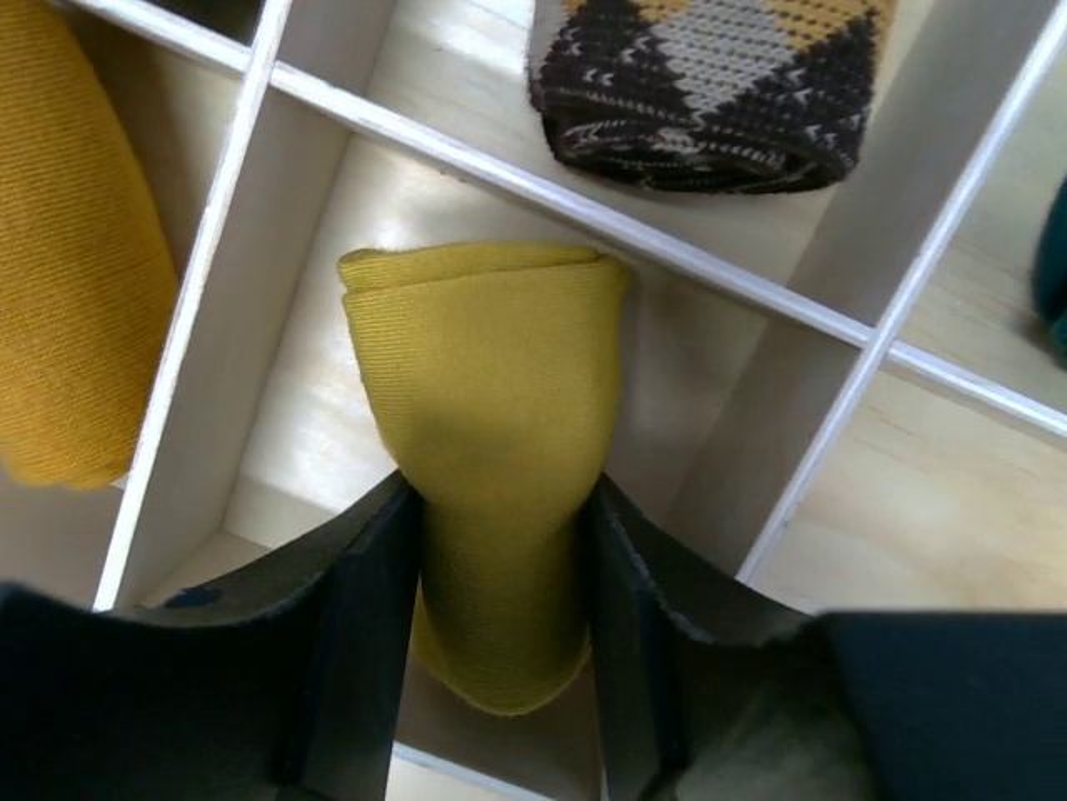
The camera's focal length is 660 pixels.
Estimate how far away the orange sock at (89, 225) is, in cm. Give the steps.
Real size ~ 7.9 cm
Edge pixels: (89, 62), (89, 489)
Apparent size = 489 - 62 = 427 px
Depth = focal length * real size / apparent size = 660 * 7.9 / 427 = 12.2 cm
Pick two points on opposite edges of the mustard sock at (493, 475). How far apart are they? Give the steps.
Real size ~ 9.5 cm
Edge pixels: (479, 242), (509, 716)
Apparent size = sqrt((509 - 479)**2 + (716 - 242)**2) = 475 px
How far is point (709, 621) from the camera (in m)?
0.068
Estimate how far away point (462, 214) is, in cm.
14.7
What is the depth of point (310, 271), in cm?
14.8
